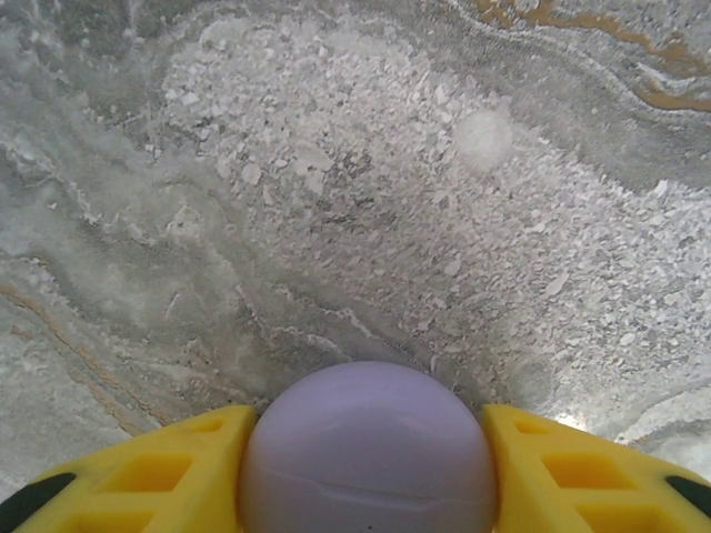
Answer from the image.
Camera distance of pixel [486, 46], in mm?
87

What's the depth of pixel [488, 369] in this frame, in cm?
9.5

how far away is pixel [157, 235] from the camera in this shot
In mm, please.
90

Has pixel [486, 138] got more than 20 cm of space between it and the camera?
No

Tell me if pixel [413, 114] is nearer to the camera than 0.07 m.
No

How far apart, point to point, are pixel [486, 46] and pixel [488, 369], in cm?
6.7

